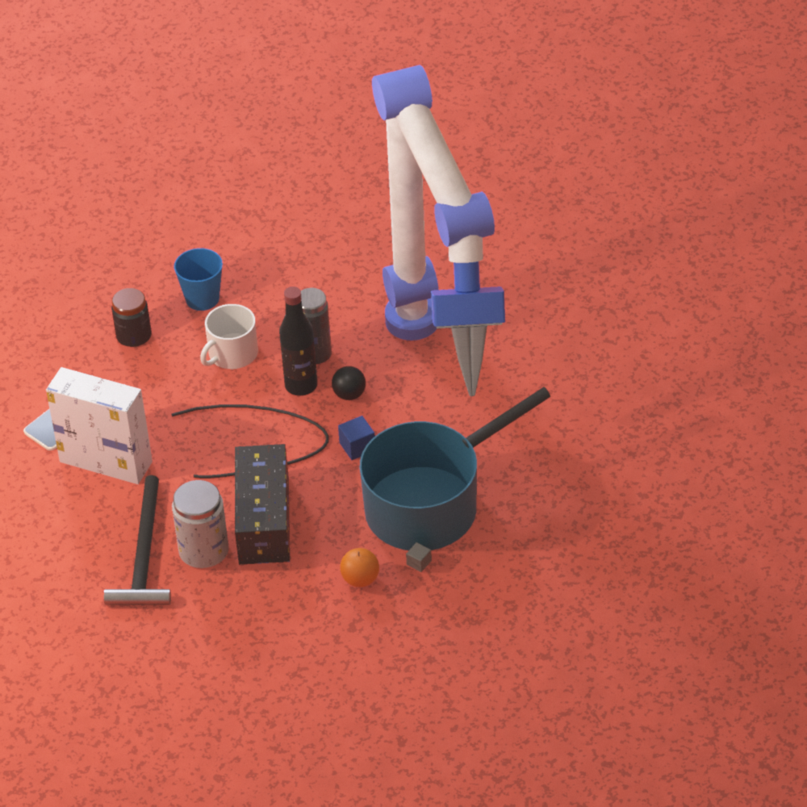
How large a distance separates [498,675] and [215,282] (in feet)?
3.31

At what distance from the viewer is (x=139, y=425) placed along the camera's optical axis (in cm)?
479.9

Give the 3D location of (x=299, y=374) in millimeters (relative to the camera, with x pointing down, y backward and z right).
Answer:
(-51, -4958, -185)

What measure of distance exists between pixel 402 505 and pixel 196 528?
1.245ft

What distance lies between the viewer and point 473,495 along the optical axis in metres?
4.72

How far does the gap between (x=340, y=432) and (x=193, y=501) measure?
35.6cm

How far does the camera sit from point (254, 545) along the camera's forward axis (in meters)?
4.69

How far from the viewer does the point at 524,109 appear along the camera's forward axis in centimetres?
551.6

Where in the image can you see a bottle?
[297,346]

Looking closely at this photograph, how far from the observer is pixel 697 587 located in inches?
183.32

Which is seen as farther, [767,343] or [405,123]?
[767,343]

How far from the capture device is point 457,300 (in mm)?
4736

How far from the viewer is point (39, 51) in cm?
570.1

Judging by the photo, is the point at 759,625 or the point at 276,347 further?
the point at 276,347

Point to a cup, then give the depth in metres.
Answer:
(199,278), 5.183 metres

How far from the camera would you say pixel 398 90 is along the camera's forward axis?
466.7 cm

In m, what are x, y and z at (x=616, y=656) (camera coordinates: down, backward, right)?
(0.416, -4.562, 0.351)

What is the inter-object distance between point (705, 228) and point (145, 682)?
1449 mm
